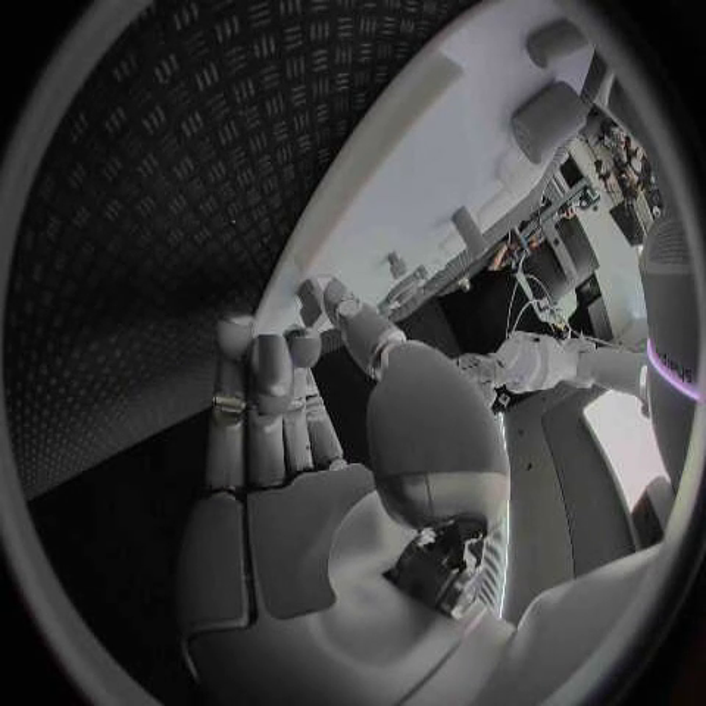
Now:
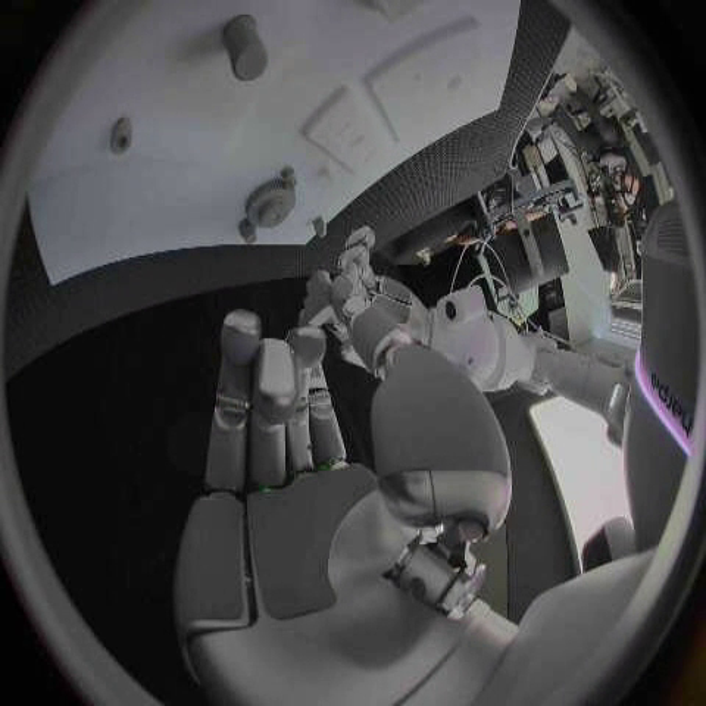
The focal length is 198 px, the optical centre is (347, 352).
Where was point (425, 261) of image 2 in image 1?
[465, 286]
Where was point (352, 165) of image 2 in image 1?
[451, 253]
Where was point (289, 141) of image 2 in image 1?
[431, 252]
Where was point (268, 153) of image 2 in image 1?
[418, 260]
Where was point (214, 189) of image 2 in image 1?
[383, 285]
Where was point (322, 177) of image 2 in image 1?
[433, 264]
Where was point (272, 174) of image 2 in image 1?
[413, 270]
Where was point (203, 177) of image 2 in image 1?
[383, 279]
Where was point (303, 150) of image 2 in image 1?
[434, 254]
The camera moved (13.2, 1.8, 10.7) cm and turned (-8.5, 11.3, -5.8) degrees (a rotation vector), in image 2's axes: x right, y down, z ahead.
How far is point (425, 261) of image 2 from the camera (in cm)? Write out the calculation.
Match in image 1: (465, 286)
Lens distortion: too large to triangulate
Depth by eye ≈ 154.2 cm
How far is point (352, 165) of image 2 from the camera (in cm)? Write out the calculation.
Match in image 1: (451, 253)
Lens distortion: too large to triangulate
Depth by eye ≈ 20.8 cm
